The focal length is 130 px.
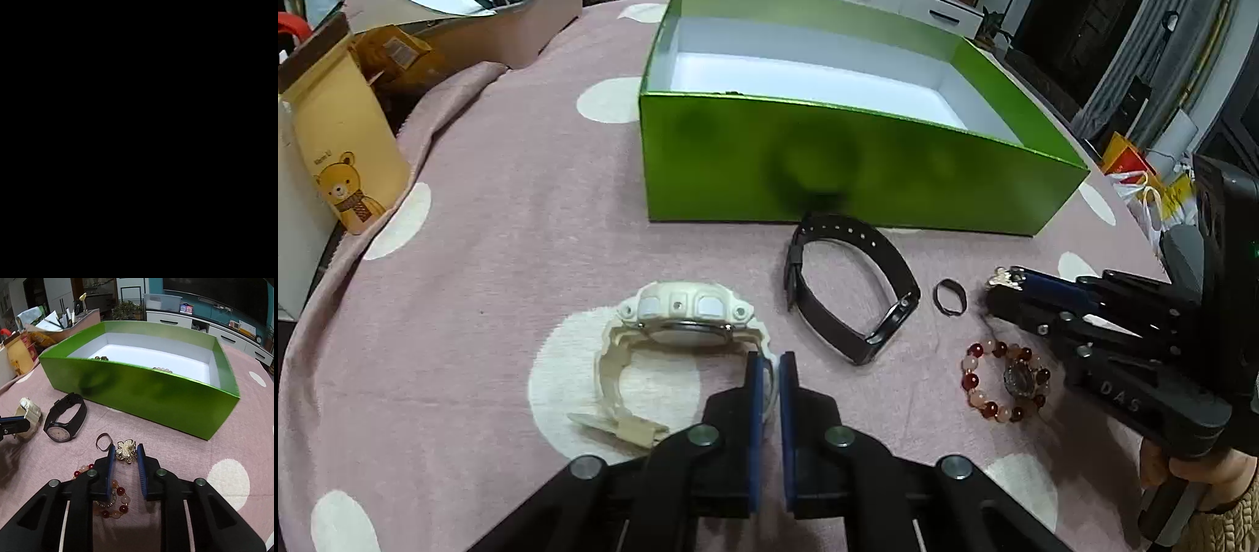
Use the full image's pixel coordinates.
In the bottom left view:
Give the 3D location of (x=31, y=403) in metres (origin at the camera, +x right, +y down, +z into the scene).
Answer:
(-0.151, -0.017, 0.141)

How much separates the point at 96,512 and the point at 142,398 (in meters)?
0.127

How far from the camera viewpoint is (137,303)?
1.409m

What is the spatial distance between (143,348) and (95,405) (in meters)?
0.203

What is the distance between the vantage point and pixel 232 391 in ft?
0.330

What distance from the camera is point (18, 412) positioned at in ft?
0.471

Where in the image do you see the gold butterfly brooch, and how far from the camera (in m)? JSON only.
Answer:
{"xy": [126, 451], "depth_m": 0.125}

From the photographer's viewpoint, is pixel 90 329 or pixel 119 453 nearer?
pixel 119 453

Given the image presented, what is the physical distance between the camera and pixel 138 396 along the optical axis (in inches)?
5.33

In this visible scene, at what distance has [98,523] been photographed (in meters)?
0.088

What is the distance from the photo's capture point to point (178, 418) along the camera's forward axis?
0.135m

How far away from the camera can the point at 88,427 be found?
15.7cm

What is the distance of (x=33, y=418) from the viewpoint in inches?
5.59

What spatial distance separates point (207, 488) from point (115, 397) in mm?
132

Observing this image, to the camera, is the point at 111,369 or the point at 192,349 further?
the point at 192,349

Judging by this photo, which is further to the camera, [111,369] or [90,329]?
[90,329]

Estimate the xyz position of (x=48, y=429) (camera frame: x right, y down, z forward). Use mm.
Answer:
(-103, 17, 126)

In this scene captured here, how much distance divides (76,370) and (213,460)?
199 millimetres
